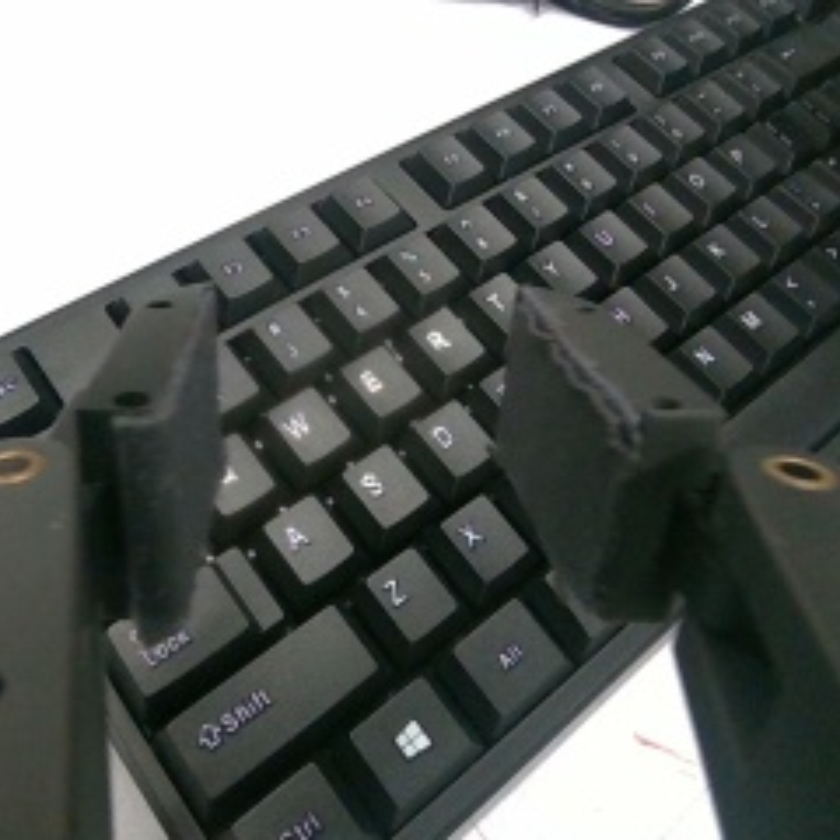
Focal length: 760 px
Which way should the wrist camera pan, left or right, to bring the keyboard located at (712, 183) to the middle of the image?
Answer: right
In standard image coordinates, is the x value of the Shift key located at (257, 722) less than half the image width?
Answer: yes
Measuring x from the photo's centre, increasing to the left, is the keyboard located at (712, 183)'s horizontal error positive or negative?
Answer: negative
